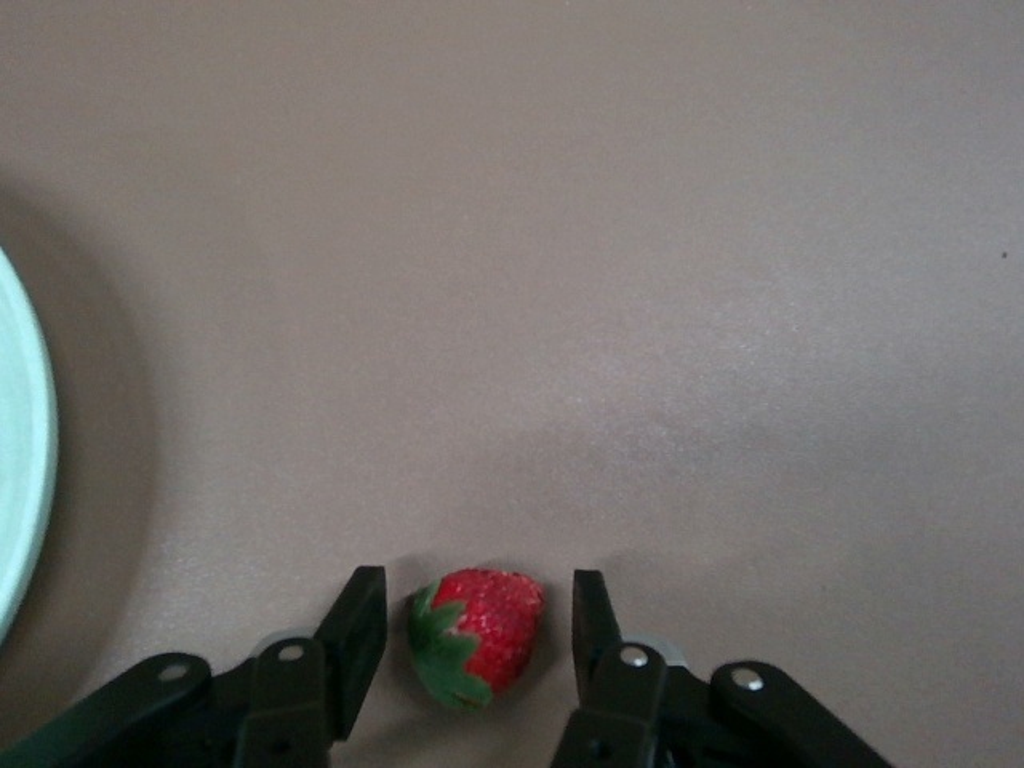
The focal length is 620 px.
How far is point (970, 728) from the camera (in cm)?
16.9
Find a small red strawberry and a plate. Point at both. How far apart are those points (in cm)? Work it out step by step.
Small red strawberry: pixel (474, 620), depth ≈ 14.1 cm
Plate: pixel (26, 380), depth ≈ 14.8 cm
Offset in the image plane ≈ 12.1 cm
Depth offset = 14.8 - 14.1 = 0.7 cm
Straight-line distance = √(offset in the image plane² + depth offset²) = √(12.1² + 0.7²) = 12.1 cm
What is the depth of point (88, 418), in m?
0.164
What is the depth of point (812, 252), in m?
0.200
